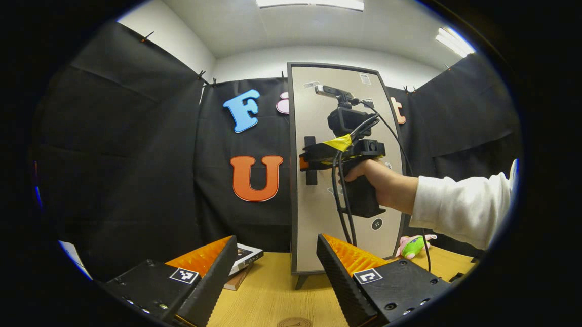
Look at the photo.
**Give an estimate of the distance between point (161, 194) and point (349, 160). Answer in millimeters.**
roughly 826 mm

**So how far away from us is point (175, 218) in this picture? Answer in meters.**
roughly 0.637 m

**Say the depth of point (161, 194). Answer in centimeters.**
roughly 59.9 cm

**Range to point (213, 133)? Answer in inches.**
roughly 36.4 in

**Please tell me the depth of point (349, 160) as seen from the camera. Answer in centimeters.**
roughly 27.8 cm

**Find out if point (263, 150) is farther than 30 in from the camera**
yes

